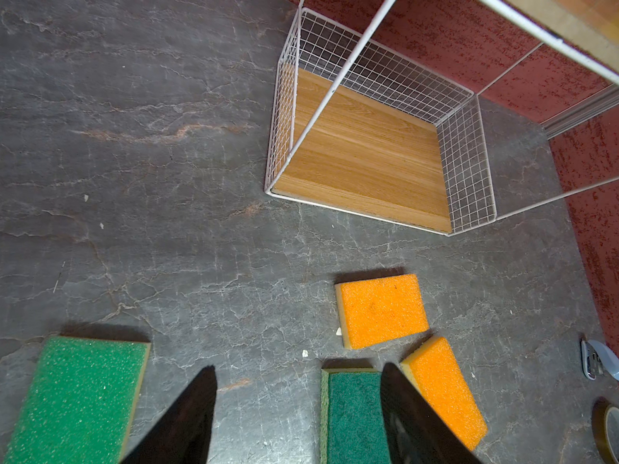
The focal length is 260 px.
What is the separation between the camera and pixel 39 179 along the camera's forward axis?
0.23 metres

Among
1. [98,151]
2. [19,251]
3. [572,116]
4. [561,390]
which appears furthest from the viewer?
[572,116]

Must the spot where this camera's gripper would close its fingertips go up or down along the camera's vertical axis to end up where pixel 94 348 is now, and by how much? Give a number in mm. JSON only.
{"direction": "down", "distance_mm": 35}

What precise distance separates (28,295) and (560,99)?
1.00m

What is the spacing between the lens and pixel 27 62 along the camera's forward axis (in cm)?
24.5

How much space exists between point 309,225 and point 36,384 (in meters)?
0.27

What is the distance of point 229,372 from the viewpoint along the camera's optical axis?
0.819 ft

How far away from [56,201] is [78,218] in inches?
0.91

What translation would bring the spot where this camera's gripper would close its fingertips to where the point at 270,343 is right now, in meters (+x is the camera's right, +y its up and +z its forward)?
(-0.037, -0.059, 0.178)

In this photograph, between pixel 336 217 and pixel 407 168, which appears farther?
pixel 407 168

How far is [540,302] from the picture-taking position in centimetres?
48.5

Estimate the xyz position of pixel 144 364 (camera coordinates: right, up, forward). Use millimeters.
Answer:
(-138, -103, 214)

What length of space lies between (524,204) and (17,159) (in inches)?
30.48

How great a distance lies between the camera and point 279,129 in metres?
0.32

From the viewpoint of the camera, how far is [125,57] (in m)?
0.29

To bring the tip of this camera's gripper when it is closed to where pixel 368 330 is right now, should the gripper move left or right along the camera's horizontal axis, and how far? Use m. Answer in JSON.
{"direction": "right", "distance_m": 0.071}

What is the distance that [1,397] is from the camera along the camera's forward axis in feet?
0.60

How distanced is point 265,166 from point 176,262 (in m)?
0.15

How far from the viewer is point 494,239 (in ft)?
1.58

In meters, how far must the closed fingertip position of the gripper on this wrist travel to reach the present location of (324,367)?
0.22

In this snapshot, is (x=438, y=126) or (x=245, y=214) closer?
(x=245, y=214)

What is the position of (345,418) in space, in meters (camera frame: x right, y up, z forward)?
(0.035, -0.174, 0.264)

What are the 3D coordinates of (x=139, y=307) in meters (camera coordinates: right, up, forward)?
(-0.156, -0.064, 0.233)

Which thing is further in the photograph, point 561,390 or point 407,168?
point 561,390

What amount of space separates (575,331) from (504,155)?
0.34 m

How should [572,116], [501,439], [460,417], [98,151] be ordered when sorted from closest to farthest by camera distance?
[98,151] → [460,417] → [501,439] → [572,116]

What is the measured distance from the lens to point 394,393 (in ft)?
0.27
